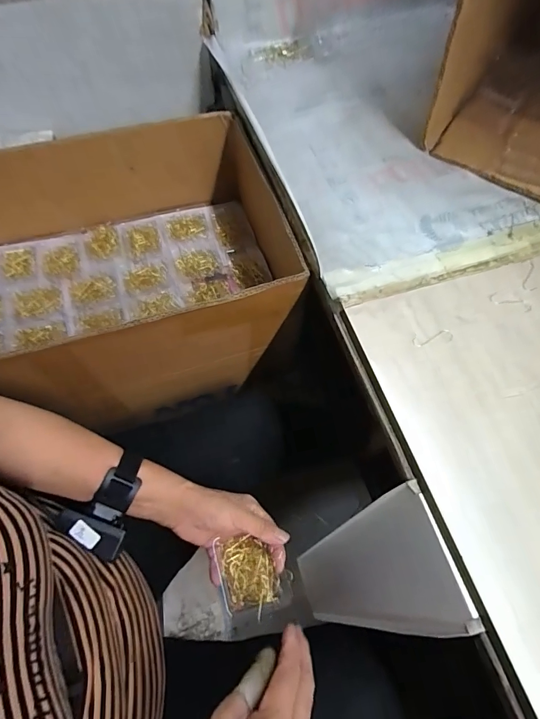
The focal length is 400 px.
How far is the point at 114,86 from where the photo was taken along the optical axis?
630 mm

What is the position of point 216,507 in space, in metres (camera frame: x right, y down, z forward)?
(-0.056, 0.157, 0.422)

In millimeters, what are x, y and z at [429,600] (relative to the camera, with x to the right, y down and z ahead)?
(134, 203, 336)

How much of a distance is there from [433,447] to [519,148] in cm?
42.6

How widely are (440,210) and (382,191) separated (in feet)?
0.240

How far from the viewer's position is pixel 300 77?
59.2 centimetres

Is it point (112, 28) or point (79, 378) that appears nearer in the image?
point (79, 378)

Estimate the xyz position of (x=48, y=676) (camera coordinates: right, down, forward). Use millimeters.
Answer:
(-137, 196, 247)

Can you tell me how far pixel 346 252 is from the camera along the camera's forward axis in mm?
456

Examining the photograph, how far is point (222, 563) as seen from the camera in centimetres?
43.5

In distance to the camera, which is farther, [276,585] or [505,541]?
[276,585]

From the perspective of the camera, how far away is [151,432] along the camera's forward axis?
21.21 inches

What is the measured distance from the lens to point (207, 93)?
67.6cm

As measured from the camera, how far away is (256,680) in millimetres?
310

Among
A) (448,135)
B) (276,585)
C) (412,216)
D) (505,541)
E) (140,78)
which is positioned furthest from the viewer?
(140,78)

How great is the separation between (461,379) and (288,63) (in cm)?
54.7

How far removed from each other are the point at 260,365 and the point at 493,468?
1.296ft

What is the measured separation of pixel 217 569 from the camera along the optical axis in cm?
43.3

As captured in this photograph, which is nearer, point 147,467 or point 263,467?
point 147,467

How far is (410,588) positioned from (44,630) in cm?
28.5

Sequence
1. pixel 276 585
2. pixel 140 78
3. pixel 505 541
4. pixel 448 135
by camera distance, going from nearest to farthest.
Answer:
pixel 505 541
pixel 276 585
pixel 448 135
pixel 140 78

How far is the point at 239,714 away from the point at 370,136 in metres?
0.615

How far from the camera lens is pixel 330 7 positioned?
605mm
